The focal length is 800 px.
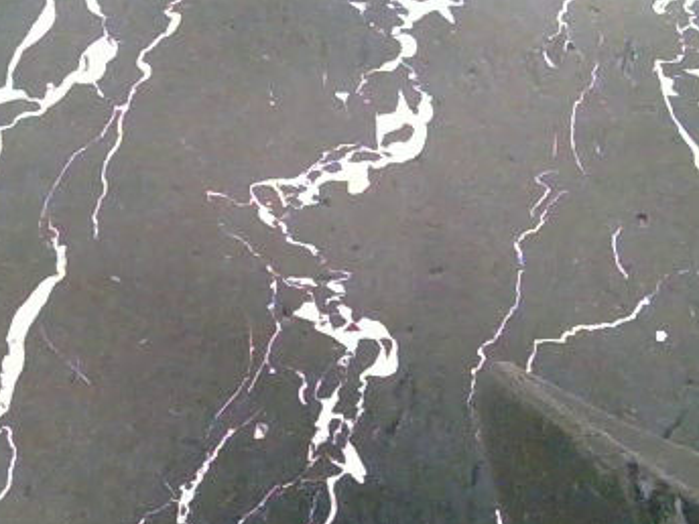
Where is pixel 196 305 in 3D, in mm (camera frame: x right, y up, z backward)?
(-43, -12, -220)

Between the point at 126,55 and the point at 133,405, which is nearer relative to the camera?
the point at 133,405

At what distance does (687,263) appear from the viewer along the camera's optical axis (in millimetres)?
226

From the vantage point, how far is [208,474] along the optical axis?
0.198 m

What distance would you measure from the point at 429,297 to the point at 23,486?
119 mm

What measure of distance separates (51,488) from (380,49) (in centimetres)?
16.8

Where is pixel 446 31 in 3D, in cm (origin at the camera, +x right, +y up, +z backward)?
(3.0, 7.5, -26.6)

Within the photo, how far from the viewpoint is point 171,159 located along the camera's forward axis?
24.4cm

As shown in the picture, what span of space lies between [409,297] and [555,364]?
4.1 cm

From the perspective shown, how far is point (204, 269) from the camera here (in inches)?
8.88

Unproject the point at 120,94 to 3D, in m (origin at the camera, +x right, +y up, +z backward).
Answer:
(-0.075, 0.055, -0.256)

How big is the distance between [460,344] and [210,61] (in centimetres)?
12.5

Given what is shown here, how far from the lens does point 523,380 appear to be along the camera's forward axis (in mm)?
136

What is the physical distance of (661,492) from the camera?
91 mm

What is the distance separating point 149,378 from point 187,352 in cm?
1.3

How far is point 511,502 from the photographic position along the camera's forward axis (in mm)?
137

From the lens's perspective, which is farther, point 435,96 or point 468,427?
point 435,96

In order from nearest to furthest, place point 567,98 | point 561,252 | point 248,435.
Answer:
1. point 248,435
2. point 561,252
3. point 567,98

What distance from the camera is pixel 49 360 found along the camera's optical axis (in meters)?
0.212

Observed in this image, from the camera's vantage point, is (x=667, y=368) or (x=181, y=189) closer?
(x=667, y=368)

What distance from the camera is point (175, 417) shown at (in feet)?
0.672

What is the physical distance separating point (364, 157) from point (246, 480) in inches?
4.01

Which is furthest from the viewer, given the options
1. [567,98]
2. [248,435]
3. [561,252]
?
[567,98]
